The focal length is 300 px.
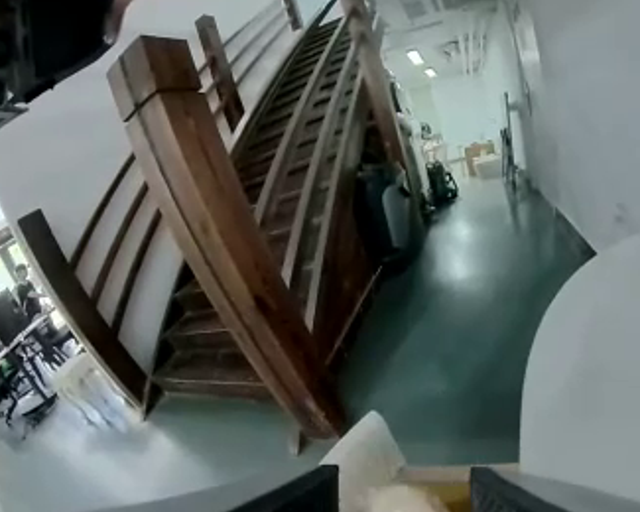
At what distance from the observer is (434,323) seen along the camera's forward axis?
1464 mm

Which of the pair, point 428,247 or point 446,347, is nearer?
point 446,347

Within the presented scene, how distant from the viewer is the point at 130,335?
5.633ft

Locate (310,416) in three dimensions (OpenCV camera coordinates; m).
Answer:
(-0.059, 0.594, 1.015)

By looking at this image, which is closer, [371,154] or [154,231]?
[154,231]

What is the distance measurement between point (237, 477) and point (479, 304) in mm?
1475

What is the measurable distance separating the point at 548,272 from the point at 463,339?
0.778 meters

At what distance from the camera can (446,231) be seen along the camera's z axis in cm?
259.4

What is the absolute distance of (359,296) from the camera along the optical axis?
1755mm

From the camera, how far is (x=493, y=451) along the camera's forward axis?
724 millimetres

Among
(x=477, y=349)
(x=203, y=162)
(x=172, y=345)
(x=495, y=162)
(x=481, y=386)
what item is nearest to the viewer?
(x=203, y=162)

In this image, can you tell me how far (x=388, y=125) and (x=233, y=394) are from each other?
229.0 cm

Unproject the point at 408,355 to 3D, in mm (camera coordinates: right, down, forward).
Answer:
(420, 478, 1324)

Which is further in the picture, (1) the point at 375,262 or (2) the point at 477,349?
(1) the point at 375,262

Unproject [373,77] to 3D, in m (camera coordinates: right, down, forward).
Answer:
(0.367, -1.467, 2.304)

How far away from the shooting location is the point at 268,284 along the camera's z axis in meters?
0.885

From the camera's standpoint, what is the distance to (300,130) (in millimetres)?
1251

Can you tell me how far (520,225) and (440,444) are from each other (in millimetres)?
2088

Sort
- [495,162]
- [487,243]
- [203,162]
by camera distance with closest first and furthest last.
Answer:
1. [203,162]
2. [487,243]
3. [495,162]

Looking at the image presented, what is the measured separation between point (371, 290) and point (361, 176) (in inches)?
29.82

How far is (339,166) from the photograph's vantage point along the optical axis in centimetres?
180.2

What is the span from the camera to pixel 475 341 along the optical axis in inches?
48.20

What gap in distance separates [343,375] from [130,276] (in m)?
1.467
